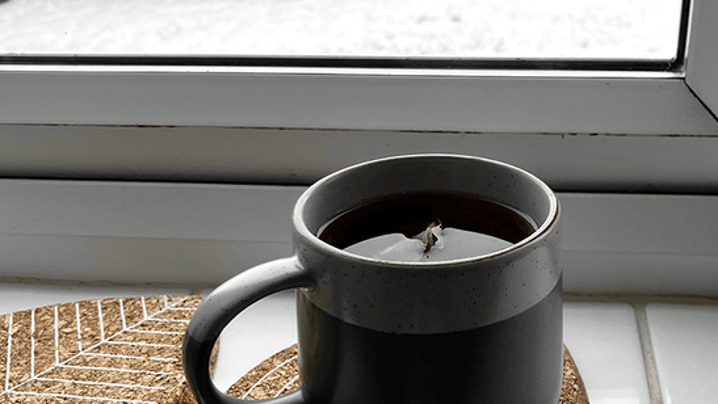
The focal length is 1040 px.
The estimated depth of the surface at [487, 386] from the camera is 0.343 metres.
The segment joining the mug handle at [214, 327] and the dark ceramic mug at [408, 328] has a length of 0.063 metres.
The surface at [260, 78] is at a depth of 0.503 metres.
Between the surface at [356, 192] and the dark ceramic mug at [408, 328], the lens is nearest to the dark ceramic mug at [408, 328].
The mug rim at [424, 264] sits 0.328 metres from the camera.
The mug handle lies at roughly 0.338 metres from the camera.
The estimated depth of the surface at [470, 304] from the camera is 0.332 metres.
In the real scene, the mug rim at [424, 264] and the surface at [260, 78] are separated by 0.211 metres, point to point.
